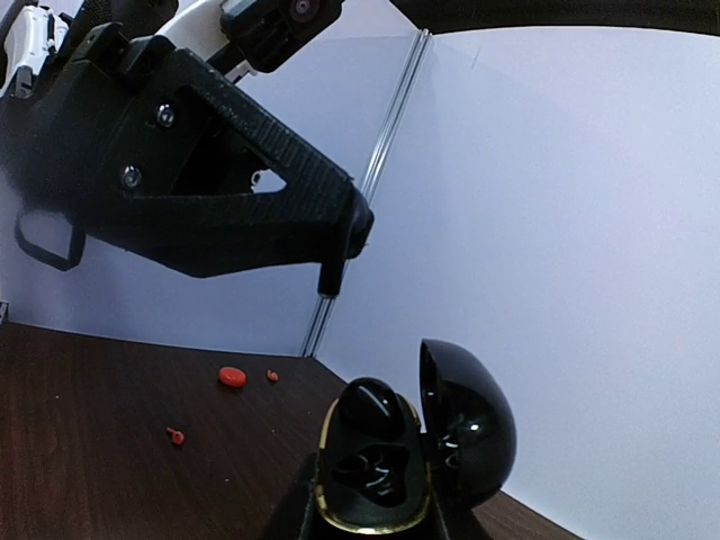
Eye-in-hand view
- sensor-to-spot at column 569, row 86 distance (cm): 64.6
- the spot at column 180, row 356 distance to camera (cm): 64.1
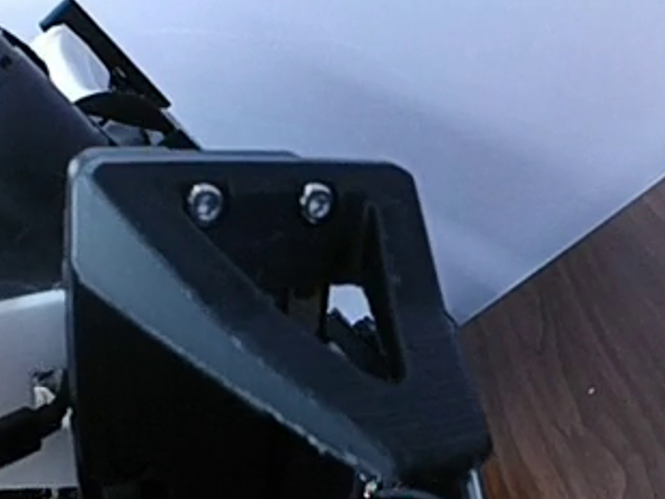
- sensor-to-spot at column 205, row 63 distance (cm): 67.2
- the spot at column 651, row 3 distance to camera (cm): 62.9
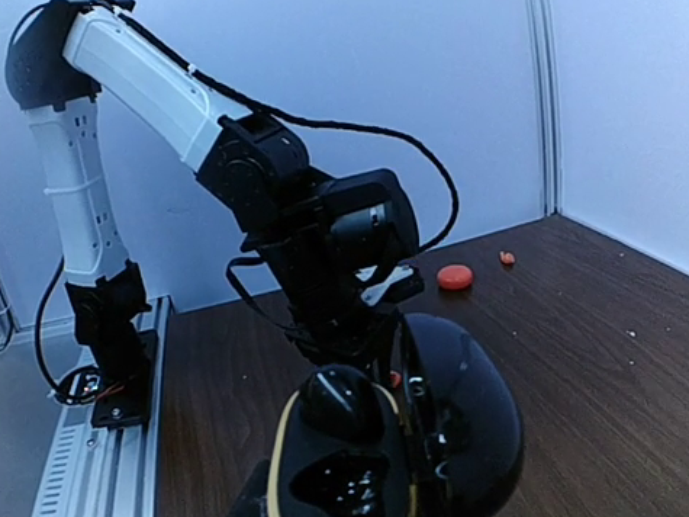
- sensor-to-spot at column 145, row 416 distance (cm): 48.7
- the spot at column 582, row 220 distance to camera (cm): 83.5
